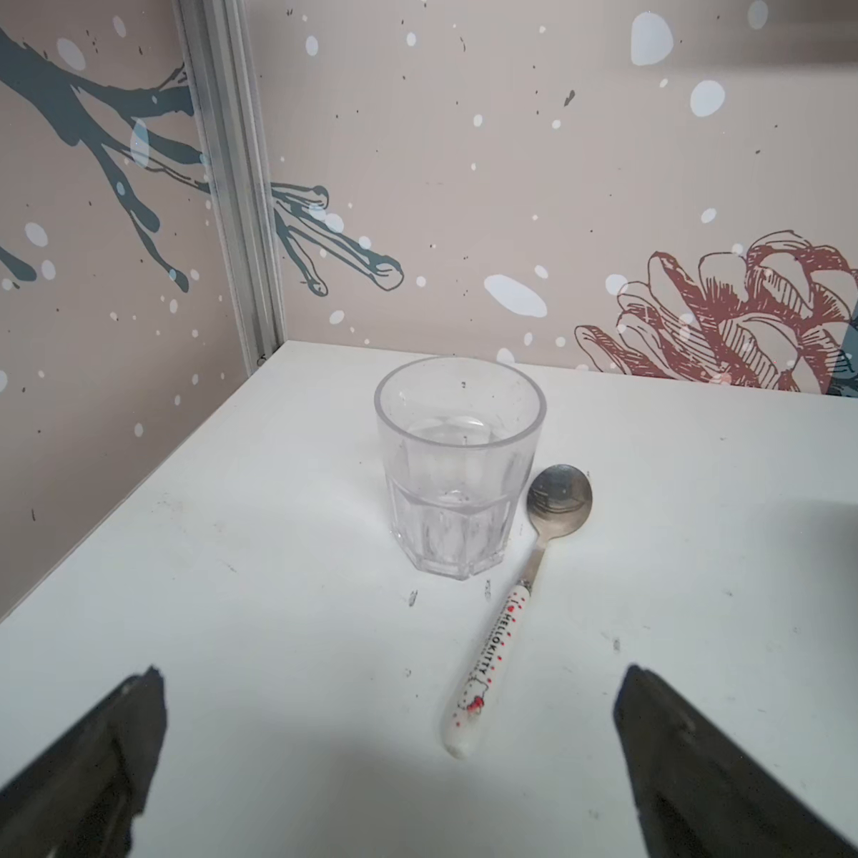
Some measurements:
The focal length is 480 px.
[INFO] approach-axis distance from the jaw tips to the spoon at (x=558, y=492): 17 cm
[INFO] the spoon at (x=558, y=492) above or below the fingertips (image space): above
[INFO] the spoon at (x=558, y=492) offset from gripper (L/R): right 10 cm
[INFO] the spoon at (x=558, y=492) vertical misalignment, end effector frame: down 8 cm
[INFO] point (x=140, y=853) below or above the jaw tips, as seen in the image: below
